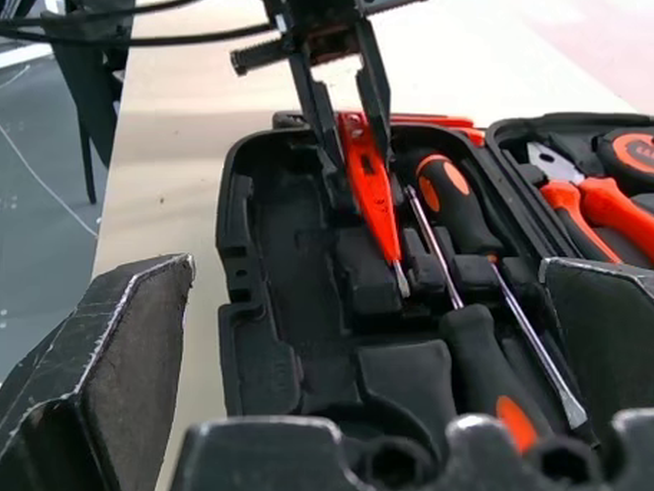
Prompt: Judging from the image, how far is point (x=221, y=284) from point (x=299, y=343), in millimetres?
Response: 64 millimetres

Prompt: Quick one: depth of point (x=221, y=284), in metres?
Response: 0.265 metres

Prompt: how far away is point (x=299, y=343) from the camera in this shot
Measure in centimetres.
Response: 21.7 centimetres

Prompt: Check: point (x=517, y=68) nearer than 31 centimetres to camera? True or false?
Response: false

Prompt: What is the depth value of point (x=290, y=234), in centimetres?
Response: 27.5 centimetres

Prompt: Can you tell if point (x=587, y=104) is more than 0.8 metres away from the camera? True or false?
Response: false

